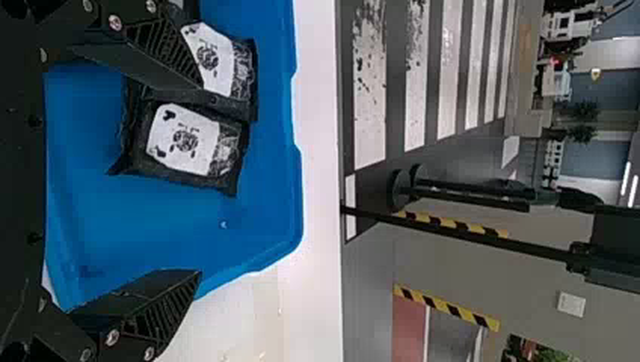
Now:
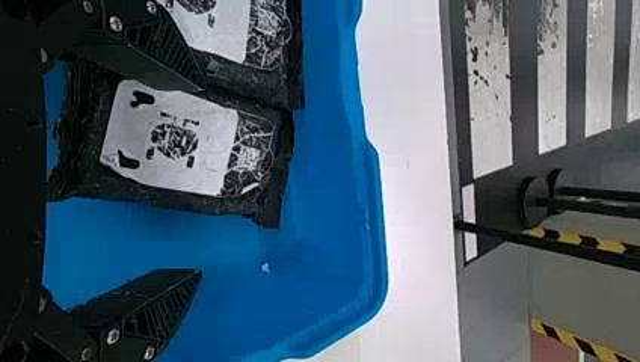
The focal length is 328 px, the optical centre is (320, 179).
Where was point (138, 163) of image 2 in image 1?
[165, 154]
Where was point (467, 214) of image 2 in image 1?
[348, 200]
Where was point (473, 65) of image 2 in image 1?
[358, 73]
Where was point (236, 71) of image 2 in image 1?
[224, 101]
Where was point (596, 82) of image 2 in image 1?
[446, 96]
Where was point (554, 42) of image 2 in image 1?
[418, 62]
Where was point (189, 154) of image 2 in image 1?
[192, 149]
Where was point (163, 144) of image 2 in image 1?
[179, 142]
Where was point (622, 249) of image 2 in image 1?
[455, 225]
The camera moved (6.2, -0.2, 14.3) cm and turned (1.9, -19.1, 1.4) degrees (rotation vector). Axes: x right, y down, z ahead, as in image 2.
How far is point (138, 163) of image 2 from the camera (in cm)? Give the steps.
In image 1: (165, 154)
Lens distortion: small
Without the rotation = (165, 154) rotated by (-1.9, 19.1, -1.4) degrees = (284, 169)
Parallax in x = 284 - 138 = 146 px
Pixels from centre = 284 - 320 = -36 px
Depth = (focal length × move right - pixels from centre × move ahead) / parallax = (328 × 6.2 - (-36) × 14.3) / 146 = (2033.6 - (-514.8)) / 146 = 2548.4 / 146 = 17.5 cm
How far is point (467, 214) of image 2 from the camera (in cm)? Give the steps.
In image 1: (348, 200)
Lens distortion: small
Without the rotation = (348, 200) rotated by (-1.9, 19.1, -1.4) degrees = (467, 211)
Parallax in y = 211 - 214 = -3 px, too small to triangulate
Depth by eye ≈ 171.3 cm
